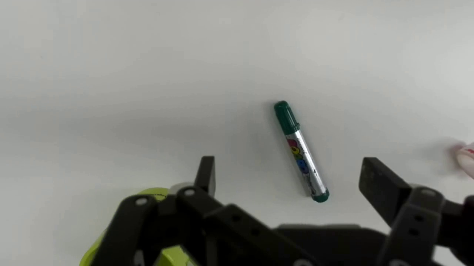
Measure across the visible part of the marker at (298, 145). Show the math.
Actual size: about 12.2 cm
Endpoints: (279, 101), (323, 201)
Size in pixels = sqrt((323 - 279)^2 + (201 - 101)^2) = 109 px
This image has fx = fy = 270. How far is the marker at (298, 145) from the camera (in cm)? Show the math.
Depth = focal length * actual size / size in pixels = 270 * 12.2 / 109 = 30.2 cm
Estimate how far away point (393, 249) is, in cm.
7.5
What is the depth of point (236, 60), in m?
0.272
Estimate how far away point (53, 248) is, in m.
0.324
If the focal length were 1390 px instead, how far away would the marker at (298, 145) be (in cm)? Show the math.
Depth = focal length * actual size / size in pixels = 1390 * 12.2 / 109 = 155.6 cm
